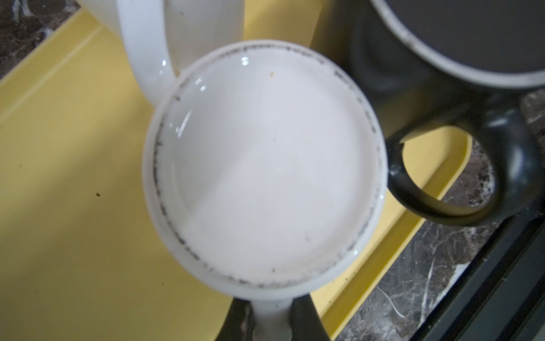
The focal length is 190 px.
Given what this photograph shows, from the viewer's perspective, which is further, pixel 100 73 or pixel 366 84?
pixel 100 73

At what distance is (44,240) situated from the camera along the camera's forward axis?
0.13 metres

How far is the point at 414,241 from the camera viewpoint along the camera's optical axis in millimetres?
143

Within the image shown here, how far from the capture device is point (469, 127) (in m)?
0.06

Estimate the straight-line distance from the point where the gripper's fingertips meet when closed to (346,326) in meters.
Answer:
0.09

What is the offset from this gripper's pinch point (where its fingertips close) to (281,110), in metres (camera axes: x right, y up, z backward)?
(0.005, 0.070, 0.029)

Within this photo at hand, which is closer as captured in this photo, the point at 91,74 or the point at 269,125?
the point at 269,125

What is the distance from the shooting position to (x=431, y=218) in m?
0.10

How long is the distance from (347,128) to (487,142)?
45 millimetres

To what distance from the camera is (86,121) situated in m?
0.14

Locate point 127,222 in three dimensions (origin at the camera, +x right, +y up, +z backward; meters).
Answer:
(-0.102, -0.034, -0.135)

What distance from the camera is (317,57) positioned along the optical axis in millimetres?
65

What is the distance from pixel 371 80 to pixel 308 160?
1.35 inches

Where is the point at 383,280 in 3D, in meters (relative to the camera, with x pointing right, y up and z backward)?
(0.083, -0.075, -0.140)

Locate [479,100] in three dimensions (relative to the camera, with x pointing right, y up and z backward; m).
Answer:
(0.060, 0.019, -0.054)

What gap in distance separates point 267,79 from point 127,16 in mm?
54

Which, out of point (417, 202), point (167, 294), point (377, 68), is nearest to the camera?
point (377, 68)

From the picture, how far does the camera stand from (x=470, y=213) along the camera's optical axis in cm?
7.8

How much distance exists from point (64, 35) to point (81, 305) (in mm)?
180

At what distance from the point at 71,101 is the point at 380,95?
20.2cm

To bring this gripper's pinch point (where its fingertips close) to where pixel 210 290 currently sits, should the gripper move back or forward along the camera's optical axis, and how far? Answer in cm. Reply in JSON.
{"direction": "forward", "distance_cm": 3.9}

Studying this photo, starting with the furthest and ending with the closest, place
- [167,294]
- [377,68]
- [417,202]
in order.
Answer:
[167,294], [417,202], [377,68]

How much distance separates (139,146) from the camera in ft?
0.46

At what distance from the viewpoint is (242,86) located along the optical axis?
0.06 meters

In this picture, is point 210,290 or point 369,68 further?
point 210,290

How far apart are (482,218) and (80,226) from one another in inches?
8.84

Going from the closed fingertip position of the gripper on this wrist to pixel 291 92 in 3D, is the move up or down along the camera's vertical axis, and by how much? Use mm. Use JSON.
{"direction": "up", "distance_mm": 76}
